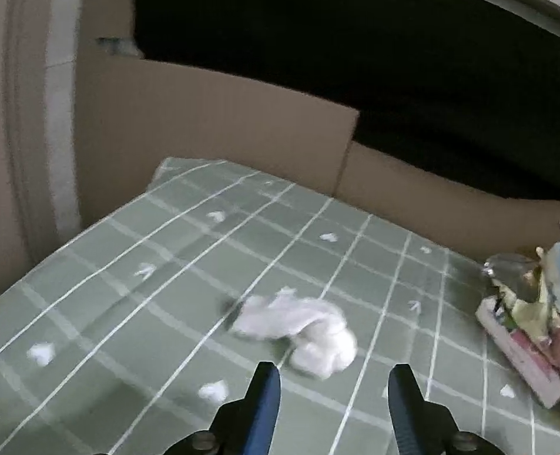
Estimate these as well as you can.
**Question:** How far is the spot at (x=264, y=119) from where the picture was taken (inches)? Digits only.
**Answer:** 16.5

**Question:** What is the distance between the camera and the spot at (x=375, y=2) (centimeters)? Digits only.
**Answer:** 30.0

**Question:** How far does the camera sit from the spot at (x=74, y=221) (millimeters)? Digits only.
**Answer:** 674

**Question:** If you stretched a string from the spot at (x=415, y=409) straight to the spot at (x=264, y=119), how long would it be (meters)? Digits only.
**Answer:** 0.386

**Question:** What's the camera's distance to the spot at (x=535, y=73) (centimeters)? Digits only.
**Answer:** 25.9

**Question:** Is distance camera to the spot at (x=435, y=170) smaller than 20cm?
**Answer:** No

